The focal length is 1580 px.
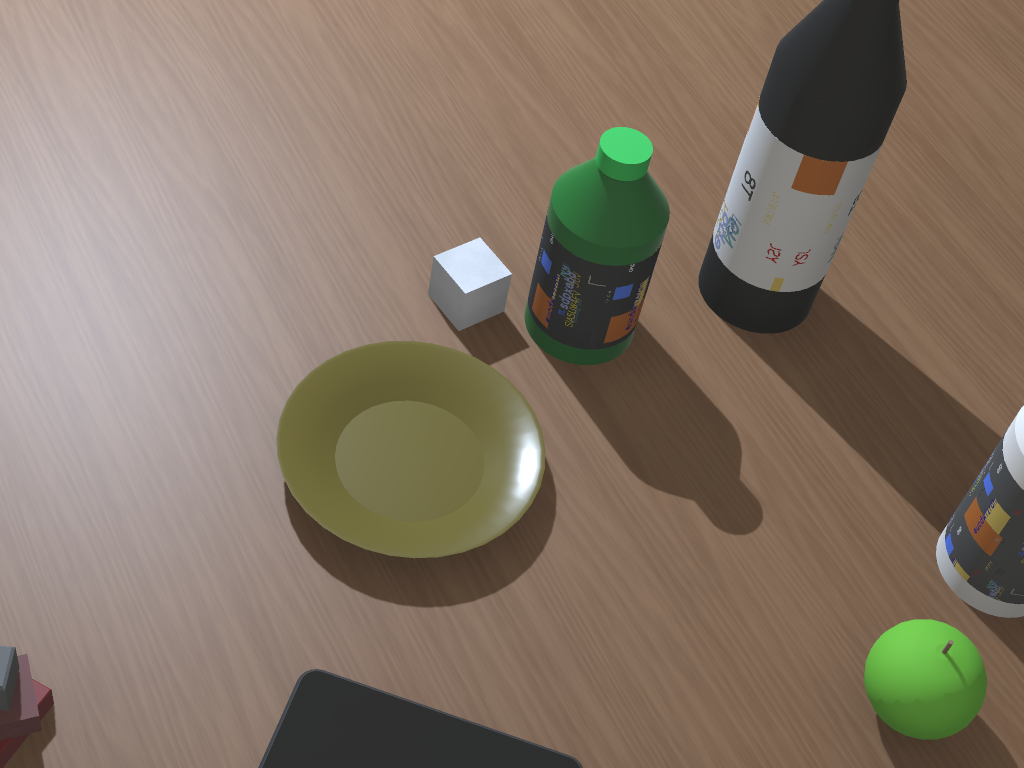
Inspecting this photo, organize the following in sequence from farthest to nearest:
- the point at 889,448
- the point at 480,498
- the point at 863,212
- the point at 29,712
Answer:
1. the point at 863,212
2. the point at 889,448
3. the point at 480,498
4. the point at 29,712

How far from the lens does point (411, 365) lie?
93.4 centimetres

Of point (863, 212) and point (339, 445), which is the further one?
point (863, 212)

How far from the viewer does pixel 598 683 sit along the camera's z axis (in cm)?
83.4

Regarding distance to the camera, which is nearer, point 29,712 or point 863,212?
point 29,712

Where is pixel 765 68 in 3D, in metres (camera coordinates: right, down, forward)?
(0.189, -0.235, 1.180)

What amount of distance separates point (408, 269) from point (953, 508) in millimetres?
364

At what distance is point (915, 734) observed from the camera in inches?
32.13

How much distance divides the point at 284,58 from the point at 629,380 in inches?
13.90

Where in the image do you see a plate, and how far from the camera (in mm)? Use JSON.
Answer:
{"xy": [410, 449], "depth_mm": 907}

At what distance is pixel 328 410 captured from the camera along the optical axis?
35.77 inches

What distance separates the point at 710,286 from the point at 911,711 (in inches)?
12.43

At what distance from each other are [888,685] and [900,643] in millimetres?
23

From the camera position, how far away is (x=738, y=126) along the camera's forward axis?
3.720 ft

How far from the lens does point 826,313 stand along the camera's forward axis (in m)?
1.029

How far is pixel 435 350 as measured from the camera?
36.92 inches

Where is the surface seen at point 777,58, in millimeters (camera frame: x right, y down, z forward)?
(149, -182, 885)

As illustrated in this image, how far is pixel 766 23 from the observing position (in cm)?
121.5
